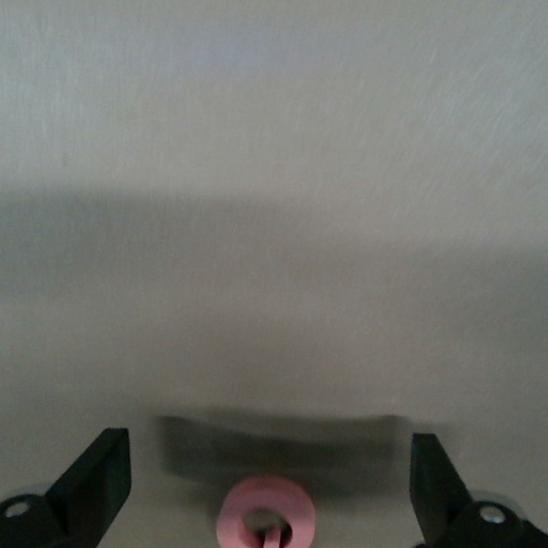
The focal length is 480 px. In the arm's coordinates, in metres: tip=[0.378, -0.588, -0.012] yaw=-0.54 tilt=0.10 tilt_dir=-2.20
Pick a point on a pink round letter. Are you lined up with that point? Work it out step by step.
Pink round letter: pixel (230, 533)
Where the gripper would land: (271, 456)
Offset right in the picture ≈ -0.014 m
Offset up in the picture ≈ -0.022 m
Picture right, in the arm's axes = (cos(yaw), sin(yaw)) = (cos(-0.54), sin(-0.54)) = (0.858, -0.514)
Picture up, in the arm's axes = (-sin(yaw), cos(yaw)) = (0.514, 0.858)
Move = offset right · picture right + offset up · picture up = -0.014 · (0.858, -0.514) + (-0.022) · (0.514, 0.858) = (-0.023, -0.012) m
Target = tip + move = (0.378, -0.588) + (-0.023, -0.012) = (0.355, -0.600) m
Distance to move = √((-0.023)² + (-0.012)²) = 0.026 m
Lined up (within 0.02 m)? 0.026 ≥ 0.02, so no
